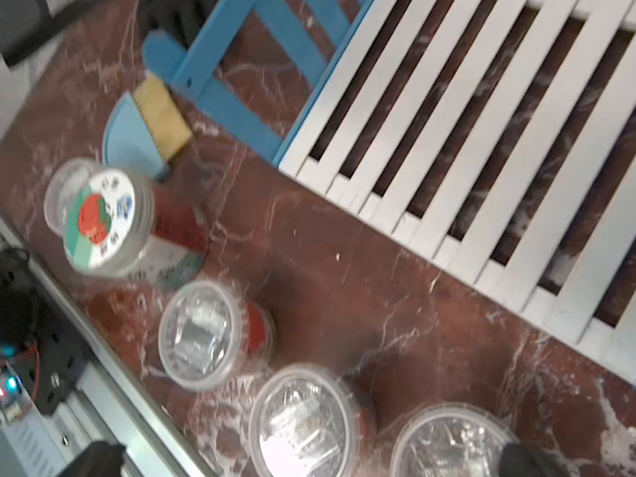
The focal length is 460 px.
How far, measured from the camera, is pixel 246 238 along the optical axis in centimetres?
40.3

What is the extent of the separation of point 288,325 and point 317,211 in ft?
0.286

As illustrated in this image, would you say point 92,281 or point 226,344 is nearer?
point 226,344

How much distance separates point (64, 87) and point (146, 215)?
0.346 metres

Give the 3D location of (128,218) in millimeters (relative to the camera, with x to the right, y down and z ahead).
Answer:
(-143, -15, 345)

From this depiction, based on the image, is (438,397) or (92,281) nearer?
(438,397)

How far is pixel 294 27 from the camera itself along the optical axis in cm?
32.9

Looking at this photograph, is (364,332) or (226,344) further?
(364,332)

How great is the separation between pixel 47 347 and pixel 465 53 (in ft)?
1.497

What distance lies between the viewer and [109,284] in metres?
0.460

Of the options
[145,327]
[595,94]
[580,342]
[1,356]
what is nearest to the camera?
[580,342]

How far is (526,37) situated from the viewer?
0.317 m

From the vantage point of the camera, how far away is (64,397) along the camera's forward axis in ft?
1.449

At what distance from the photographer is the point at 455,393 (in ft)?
1.004

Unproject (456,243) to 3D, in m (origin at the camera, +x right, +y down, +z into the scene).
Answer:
(0.091, 0.002, 0.308)

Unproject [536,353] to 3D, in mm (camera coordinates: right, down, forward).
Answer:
(133, 65, 291)

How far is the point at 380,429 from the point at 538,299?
0.424ft

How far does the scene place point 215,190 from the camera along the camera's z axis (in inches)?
16.95

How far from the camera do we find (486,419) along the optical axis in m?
0.239

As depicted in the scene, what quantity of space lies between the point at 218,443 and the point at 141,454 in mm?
78

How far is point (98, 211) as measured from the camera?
363 millimetres

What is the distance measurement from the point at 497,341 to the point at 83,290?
0.393 meters

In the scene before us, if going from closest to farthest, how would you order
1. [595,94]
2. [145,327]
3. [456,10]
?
1. [595,94]
2. [456,10]
3. [145,327]
